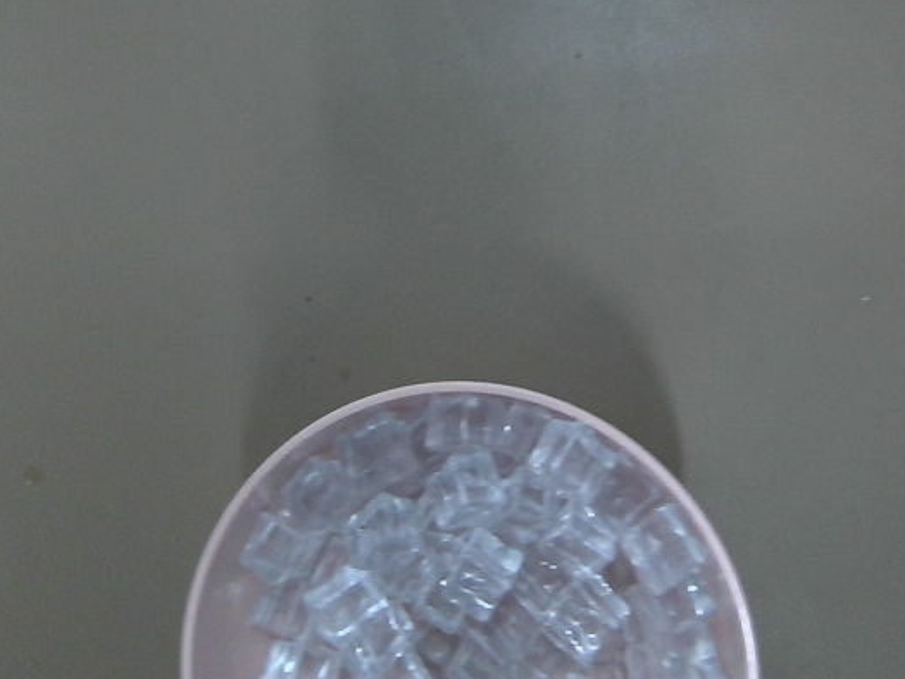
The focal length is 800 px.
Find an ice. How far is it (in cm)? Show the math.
Location: (664, 550)
Endpoints: (642, 520), (681, 578)
Apparent size = √((681 - 642)² + (578 - 520)²) = 70 px
True size ≈ 2.5 cm
Depth = focal length · true size / apparent size = 800 · 2.5 / 70 = 28.6 cm
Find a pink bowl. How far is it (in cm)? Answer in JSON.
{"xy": [223, 648], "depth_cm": 30.5}
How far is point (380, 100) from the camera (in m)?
0.380
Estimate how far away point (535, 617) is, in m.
0.321
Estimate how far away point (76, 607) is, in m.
0.381
